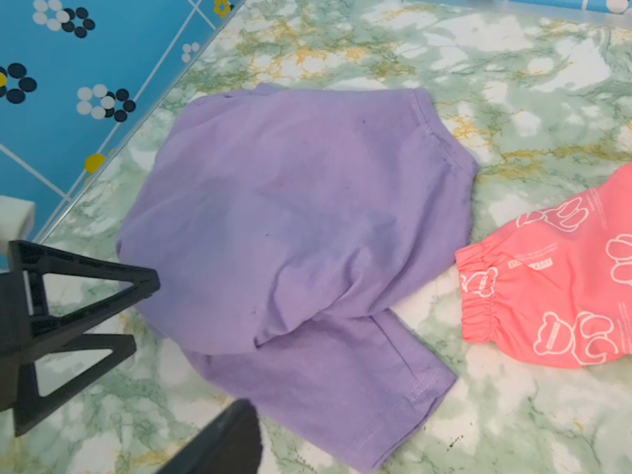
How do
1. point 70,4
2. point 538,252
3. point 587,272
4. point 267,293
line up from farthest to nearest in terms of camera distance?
point 70,4 → point 267,293 → point 538,252 → point 587,272

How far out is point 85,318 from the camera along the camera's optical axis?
1.086 feet

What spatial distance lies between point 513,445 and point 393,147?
0.919 feet

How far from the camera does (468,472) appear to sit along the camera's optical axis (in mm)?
317

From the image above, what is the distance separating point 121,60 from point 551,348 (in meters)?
0.699

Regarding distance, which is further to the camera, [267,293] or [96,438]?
[96,438]

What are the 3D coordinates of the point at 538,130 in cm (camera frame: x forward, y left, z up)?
(38.5, -21.9, 9.8)

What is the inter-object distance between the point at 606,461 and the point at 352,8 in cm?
57.5

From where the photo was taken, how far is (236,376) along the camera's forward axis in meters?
0.444

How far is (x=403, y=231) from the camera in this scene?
1.311ft

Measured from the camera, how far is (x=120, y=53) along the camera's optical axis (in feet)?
2.365

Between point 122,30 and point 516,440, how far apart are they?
2.358 ft

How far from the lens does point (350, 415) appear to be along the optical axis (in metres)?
0.370

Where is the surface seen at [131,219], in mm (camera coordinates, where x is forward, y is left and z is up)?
(545, 184, 23)

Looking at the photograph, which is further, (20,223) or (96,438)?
(96,438)

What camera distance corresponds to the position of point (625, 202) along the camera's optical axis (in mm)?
295

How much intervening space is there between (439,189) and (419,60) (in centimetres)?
18.5

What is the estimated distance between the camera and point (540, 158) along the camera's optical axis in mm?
373

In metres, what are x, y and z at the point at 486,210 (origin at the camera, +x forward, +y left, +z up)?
(0.385, -0.160, 0.022)

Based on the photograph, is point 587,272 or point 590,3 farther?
point 590,3

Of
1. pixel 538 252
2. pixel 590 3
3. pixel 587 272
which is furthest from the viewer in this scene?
pixel 590 3

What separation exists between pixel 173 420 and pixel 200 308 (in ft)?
0.326

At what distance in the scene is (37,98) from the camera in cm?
67.6
